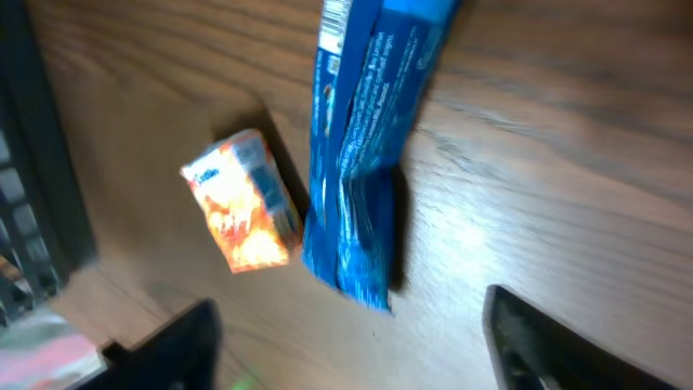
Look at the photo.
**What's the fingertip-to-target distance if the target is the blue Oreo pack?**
85 mm.

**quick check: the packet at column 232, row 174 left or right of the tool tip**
Left.

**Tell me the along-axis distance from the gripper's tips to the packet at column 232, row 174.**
102 mm.

